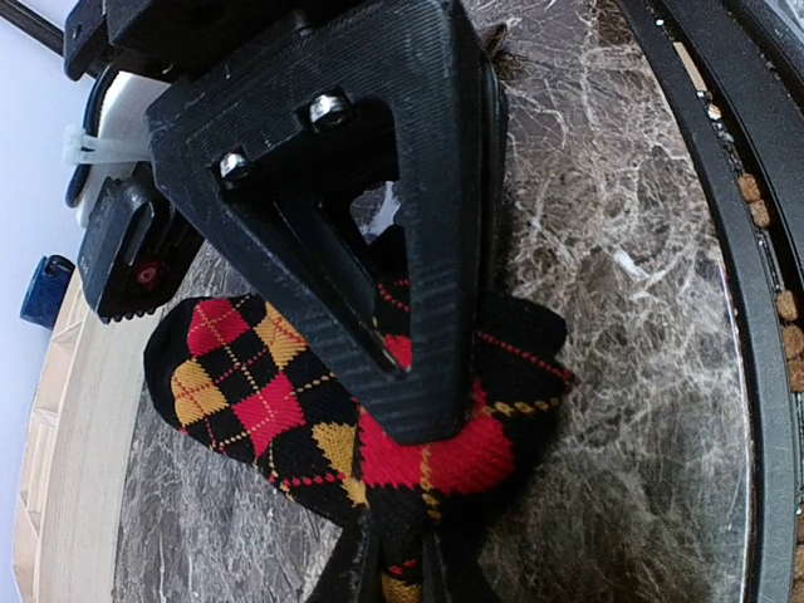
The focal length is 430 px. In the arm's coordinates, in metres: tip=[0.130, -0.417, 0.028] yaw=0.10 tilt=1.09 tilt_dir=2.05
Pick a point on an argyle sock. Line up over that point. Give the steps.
Argyle sock: at (239, 382)
Going straight down, the gripper lands at: (439, 531)
Error right in the picture ≈ -0.082 m
Error up in the picture ≈ 0.057 m
Picture right, in the arm's axes = (cos(yaw), sin(yaw)) = (cos(0.10), sin(0.10)) = (0.995, 0.100)
Picture up, in the arm's axes = (-sin(yaw), cos(yaw)) = (-0.100, 0.995)
Move = error right × picture right + error up × picture up = -0.082 × (0.995, 0.100) + 0.057 × (-0.100, 0.995) = (-0.087, 0.049) m
New position = tip + move = (0.130, -0.417) + (-0.087, 0.049) = (0.043, -0.368) m
Length of the move = √((-0.087)² + 0.049²) = 0.100 m
Lined up already (within 0.02 m)? 0.100 ≥ 0.02, so no
